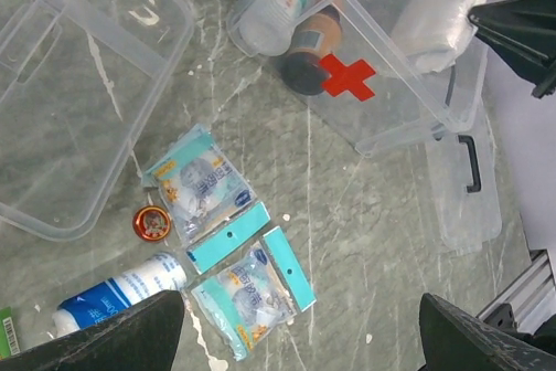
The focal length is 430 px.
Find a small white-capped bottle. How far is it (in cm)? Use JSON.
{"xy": [267, 23], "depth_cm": 35.7}
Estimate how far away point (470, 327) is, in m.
0.11
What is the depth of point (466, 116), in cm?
40.2
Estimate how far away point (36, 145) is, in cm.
27.3
